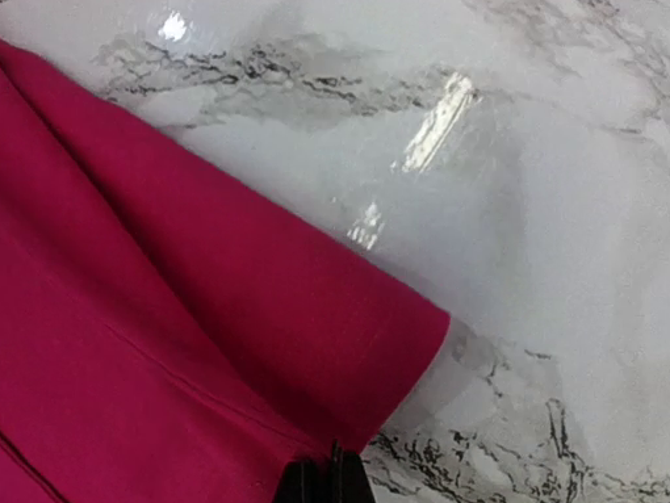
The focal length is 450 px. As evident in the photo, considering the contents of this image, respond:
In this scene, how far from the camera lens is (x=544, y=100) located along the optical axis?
109 millimetres

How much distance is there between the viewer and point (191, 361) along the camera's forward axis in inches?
5.04

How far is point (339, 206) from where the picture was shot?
12.1 centimetres

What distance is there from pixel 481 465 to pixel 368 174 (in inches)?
3.61

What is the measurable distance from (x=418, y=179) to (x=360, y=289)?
1.31 inches

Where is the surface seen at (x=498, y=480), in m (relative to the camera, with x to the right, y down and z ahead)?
(0.051, 0.069, 0.121)

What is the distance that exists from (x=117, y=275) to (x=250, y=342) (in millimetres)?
47

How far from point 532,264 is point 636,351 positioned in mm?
44

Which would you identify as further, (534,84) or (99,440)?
(99,440)

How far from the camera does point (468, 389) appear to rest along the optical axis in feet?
0.394

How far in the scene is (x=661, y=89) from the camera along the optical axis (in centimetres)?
10.3

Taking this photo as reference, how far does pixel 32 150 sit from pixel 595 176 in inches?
6.96

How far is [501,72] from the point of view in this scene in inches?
4.36

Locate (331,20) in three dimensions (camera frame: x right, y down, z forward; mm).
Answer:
(0, -65, 117)

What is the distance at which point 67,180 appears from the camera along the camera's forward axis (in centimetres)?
12.8

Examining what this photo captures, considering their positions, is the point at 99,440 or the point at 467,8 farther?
the point at 99,440

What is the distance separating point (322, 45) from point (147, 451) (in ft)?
0.470

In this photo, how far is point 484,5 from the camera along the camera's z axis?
109mm

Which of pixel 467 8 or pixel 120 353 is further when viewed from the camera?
pixel 120 353

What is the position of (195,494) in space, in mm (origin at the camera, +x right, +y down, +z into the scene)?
(-48, 85, 137)

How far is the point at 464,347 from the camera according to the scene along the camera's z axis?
119 millimetres
